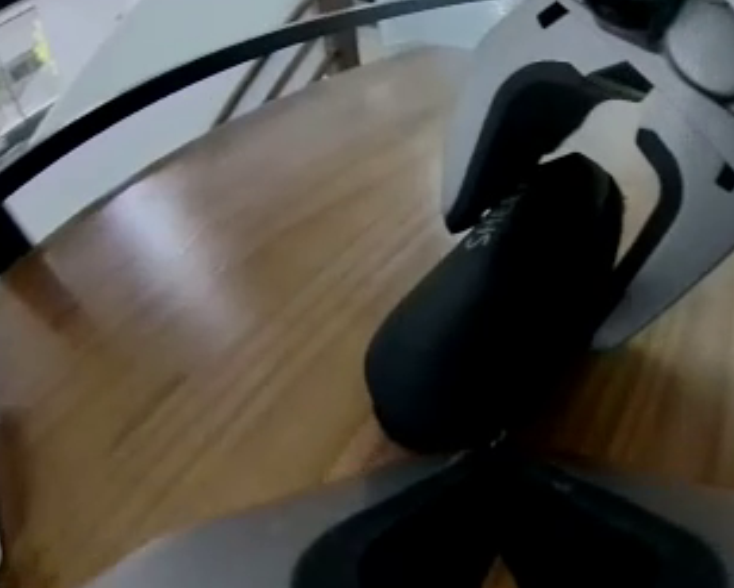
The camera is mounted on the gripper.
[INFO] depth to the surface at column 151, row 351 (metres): 0.201
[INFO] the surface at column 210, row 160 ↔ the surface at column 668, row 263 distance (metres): 0.391
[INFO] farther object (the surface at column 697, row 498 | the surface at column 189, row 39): surface at column 189, row 39
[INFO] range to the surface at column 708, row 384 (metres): 0.109
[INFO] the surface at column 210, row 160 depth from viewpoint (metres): 0.357
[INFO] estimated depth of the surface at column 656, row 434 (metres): 0.106
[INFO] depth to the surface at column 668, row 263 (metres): 0.092
